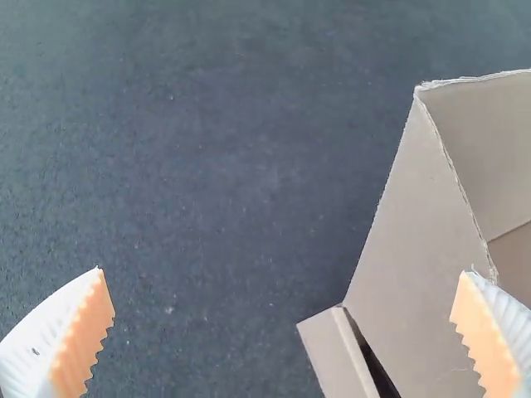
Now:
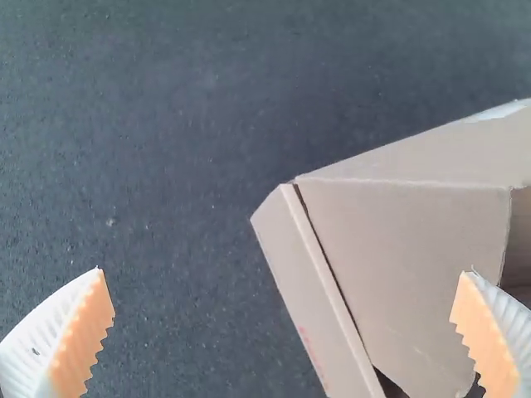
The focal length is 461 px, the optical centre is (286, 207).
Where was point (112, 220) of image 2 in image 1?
[171, 308]
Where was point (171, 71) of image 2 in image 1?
[236, 165]
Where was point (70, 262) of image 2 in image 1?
[127, 342]
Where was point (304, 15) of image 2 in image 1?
[365, 116]
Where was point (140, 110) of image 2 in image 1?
[204, 202]
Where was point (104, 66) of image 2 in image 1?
[168, 151]
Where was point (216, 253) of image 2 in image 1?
[271, 347]
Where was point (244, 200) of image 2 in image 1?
[300, 300]
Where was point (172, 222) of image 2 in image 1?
[231, 316]
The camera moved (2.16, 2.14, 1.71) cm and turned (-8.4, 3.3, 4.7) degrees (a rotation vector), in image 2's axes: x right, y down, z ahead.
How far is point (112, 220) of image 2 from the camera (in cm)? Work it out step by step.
Same point in image 1: (171, 308)
Lens distortion: too large to triangulate
Depth: about 26.6 cm
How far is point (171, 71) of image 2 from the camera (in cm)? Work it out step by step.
Same point in image 1: (236, 165)
Lens distortion: too large to triangulate
Depth: about 29.7 cm
